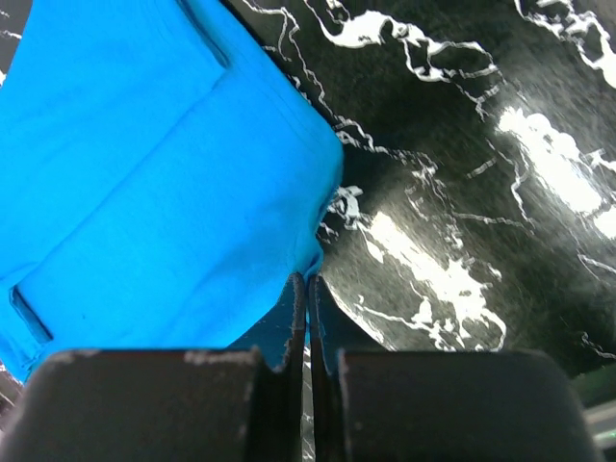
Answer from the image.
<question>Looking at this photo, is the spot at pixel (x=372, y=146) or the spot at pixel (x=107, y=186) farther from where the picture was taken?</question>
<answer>The spot at pixel (x=107, y=186)</answer>
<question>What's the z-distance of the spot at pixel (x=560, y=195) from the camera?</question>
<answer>18.9 centimeters</answer>
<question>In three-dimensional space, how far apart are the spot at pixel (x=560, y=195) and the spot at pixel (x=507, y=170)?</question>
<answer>2.9 centimeters</answer>
